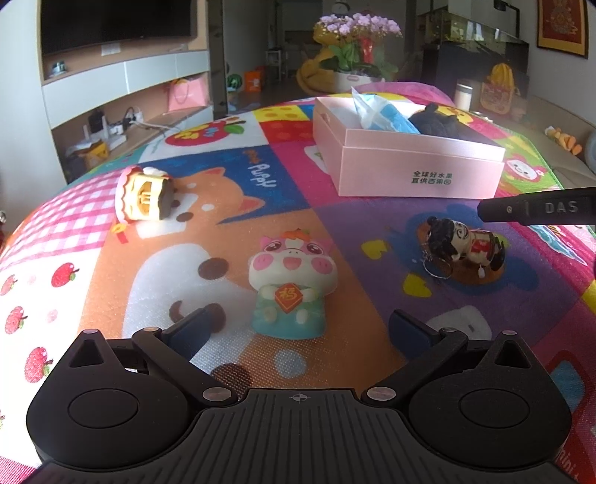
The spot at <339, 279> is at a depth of 18 cm.
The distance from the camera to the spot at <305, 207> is 25 cm.
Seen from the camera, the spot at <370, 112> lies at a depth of 31 cm.
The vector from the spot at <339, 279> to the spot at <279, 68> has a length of 565 cm.
